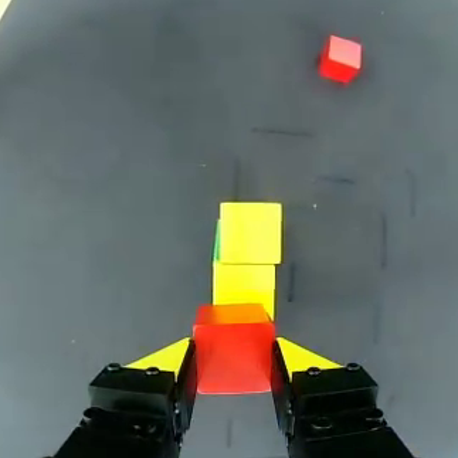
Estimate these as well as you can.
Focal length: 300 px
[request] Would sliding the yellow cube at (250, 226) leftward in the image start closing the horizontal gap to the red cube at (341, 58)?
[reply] No
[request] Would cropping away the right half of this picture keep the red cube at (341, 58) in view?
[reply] No
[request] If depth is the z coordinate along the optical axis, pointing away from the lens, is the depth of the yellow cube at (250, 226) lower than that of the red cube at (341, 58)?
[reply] Yes
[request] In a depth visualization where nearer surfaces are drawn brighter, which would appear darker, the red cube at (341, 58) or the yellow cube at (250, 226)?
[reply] The red cube
